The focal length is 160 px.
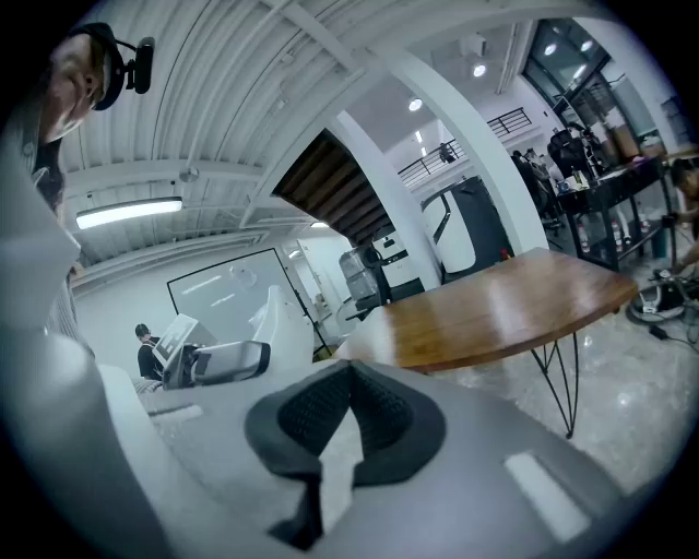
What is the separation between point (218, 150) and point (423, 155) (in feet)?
23.256

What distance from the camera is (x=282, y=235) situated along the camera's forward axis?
3704 mm

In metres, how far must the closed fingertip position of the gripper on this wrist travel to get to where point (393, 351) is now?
0.470

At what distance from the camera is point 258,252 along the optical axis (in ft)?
5.637

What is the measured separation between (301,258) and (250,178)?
2.381 metres

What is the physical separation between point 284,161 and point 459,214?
2.075 metres

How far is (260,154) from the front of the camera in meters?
1.675

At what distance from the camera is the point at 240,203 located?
90.01 inches

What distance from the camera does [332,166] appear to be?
216.6 cm

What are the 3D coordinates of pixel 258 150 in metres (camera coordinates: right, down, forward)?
(-1.143, -1.604, 1.579)

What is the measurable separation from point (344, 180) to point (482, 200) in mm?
1958

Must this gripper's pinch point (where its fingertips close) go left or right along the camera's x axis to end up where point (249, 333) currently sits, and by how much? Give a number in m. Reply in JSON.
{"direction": "left", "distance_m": 0.991}

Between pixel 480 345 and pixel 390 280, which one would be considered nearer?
pixel 480 345

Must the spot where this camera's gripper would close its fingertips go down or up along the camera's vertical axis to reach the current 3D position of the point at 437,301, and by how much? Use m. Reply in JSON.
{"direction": "down", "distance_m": 0.049}

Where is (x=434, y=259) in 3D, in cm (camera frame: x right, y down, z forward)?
(114.6, -27.3, 211.1)

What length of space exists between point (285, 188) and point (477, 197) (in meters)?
2.522

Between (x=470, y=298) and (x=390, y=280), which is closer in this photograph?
(x=470, y=298)

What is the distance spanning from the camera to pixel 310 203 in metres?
2.670

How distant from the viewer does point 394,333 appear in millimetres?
625

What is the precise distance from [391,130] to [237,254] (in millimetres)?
5604

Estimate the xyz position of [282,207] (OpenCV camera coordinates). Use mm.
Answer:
(-1236, -1294, 2734)

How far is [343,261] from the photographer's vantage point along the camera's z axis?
294.2cm

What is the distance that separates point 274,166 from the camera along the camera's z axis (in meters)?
1.723

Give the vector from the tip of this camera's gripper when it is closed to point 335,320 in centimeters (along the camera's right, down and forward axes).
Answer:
(-34.3, 93.6, 376.2)

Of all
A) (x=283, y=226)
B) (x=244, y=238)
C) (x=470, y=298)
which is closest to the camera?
(x=470, y=298)

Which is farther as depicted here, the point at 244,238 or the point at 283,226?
the point at 283,226

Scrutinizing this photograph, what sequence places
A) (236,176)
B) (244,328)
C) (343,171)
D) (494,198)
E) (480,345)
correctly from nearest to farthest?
(480,345) → (494,198) → (244,328) → (236,176) → (343,171)
